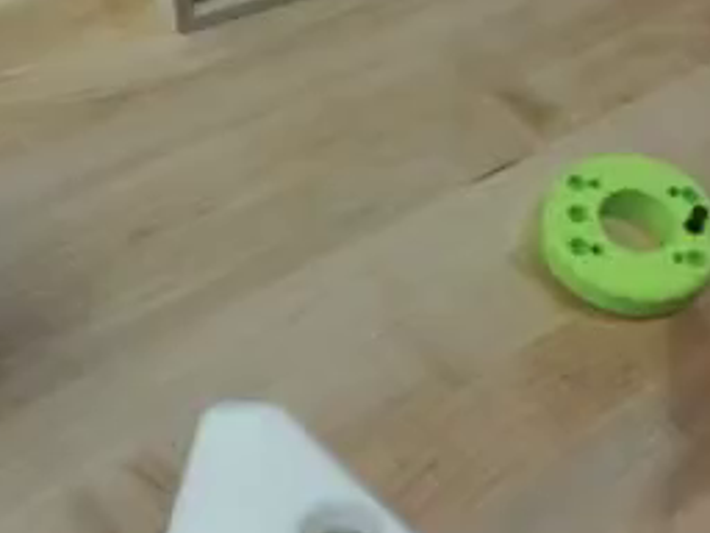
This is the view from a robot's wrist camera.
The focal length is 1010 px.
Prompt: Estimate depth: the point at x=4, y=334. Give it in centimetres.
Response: 45.4 centimetres

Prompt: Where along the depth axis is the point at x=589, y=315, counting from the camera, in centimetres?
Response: 46.3 centimetres

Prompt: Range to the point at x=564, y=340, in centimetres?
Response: 45.6 centimetres

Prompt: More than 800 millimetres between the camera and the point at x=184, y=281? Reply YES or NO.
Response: NO

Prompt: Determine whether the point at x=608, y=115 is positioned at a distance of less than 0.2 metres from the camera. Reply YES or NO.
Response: NO

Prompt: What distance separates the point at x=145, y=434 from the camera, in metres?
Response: 0.428 metres

